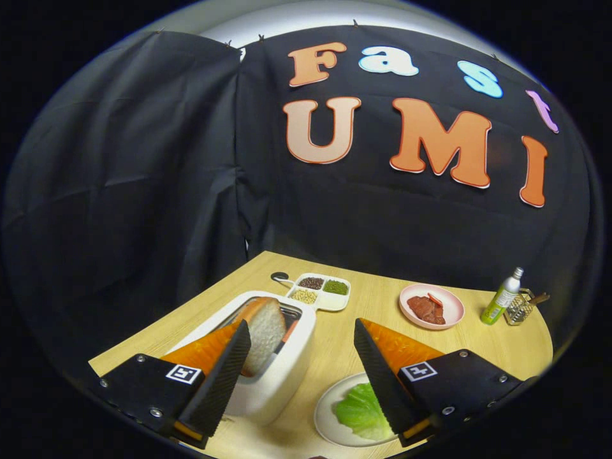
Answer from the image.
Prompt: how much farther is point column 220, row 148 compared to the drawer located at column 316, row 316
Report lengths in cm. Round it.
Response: I can't find the drawer in this picture.

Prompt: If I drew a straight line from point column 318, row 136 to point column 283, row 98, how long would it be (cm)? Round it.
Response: 30 centimeters.

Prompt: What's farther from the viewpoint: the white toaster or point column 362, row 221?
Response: Point column 362, row 221.

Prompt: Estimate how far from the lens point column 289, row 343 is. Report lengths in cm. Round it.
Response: 20 centimeters.

